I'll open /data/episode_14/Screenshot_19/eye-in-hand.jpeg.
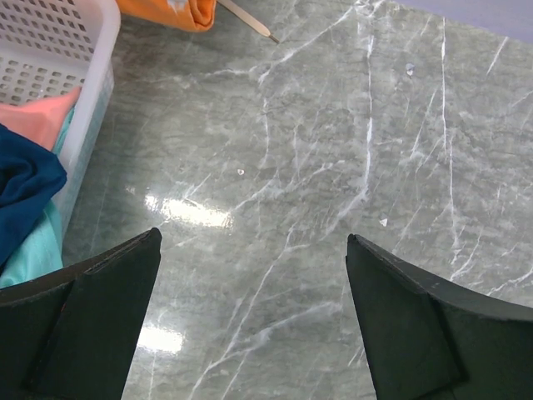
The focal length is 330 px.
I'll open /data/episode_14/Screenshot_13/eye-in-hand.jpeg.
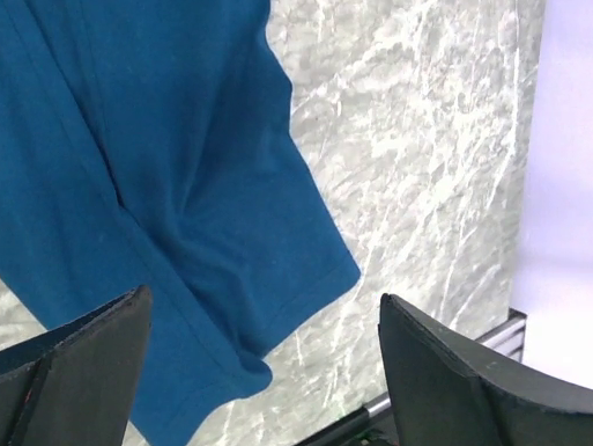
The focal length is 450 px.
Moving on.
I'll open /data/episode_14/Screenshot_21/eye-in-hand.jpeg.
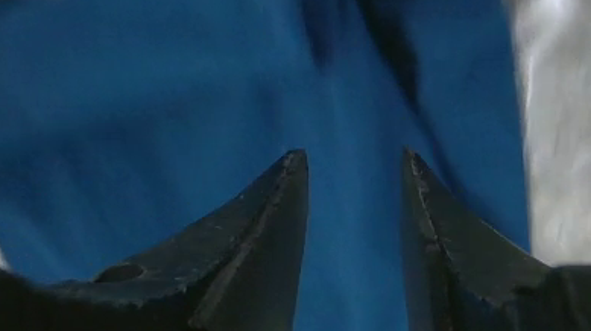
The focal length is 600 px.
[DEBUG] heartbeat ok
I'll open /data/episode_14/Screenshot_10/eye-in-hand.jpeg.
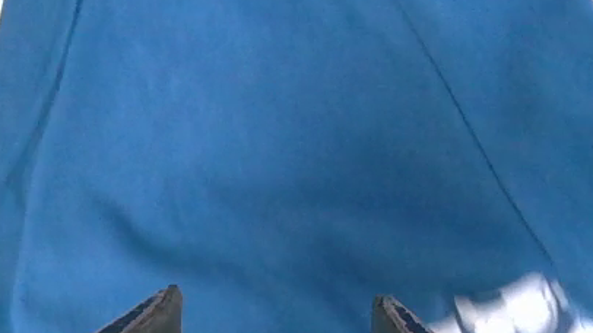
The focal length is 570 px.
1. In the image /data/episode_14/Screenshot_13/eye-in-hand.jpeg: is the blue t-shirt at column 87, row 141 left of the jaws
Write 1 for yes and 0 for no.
1
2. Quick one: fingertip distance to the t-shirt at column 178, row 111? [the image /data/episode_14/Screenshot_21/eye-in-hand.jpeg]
10.9 cm
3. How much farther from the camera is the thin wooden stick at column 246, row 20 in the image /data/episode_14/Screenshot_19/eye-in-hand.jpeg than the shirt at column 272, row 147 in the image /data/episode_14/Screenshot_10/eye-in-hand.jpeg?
17.6 cm
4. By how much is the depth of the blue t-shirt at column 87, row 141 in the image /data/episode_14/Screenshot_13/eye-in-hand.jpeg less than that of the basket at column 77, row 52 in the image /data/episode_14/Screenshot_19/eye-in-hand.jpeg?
10.3 cm
